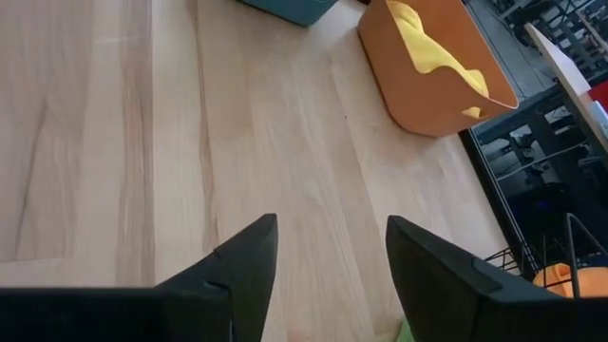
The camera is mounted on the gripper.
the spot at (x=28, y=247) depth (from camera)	175 mm
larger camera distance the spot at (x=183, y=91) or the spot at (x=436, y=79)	the spot at (x=436, y=79)
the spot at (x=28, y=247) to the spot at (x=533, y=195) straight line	2640 mm
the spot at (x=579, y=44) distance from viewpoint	3627 mm
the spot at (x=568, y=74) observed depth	1694 mm
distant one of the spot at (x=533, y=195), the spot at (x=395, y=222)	the spot at (x=533, y=195)
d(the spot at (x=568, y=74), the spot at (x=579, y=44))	2816 mm
